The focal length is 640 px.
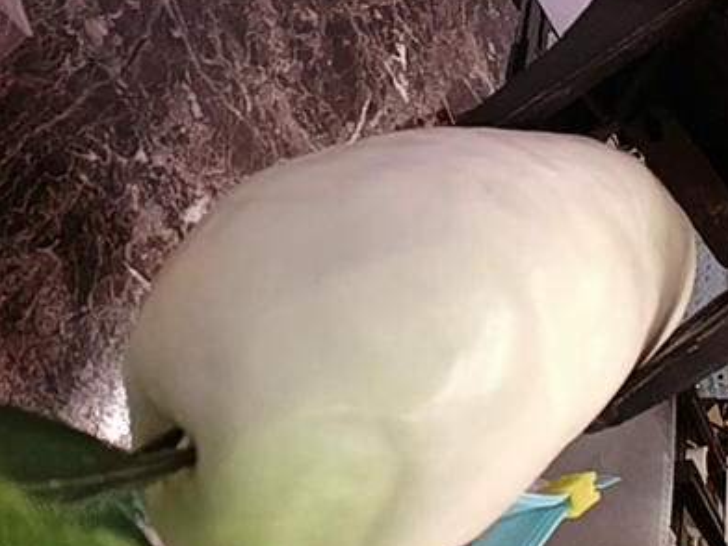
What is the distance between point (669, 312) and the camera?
104 millimetres

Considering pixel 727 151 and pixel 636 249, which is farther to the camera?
pixel 727 151

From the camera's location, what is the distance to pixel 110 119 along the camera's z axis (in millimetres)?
211

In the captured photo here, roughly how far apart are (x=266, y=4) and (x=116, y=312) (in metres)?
0.173

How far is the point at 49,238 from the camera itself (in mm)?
186

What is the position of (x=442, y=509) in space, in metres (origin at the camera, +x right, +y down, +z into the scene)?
(0.008, 0.025, 0.063)

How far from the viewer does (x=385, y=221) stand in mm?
64

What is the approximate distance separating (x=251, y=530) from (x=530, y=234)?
4.5 cm

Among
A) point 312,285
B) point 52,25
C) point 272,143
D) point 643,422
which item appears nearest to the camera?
point 312,285

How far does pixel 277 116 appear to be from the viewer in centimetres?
28.1

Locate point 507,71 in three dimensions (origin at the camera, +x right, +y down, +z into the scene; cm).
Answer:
(12.5, -17.2, 52.1)

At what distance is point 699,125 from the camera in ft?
0.465

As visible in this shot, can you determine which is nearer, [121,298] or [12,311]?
[12,311]

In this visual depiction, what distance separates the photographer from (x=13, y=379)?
0.168 metres

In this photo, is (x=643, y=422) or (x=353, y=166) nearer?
(x=353, y=166)

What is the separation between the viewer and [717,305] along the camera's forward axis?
105 mm

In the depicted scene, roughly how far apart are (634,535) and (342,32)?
520 mm

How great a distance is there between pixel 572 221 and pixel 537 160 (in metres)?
0.010

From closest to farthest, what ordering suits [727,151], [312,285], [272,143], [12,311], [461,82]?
[312,285]
[727,151]
[12,311]
[272,143]
[461,82]

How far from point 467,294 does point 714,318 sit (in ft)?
0.202

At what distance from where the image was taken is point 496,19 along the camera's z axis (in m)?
0.532

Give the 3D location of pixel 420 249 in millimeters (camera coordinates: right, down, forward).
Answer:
(6, -2, 64)

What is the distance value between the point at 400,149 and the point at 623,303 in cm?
4.0
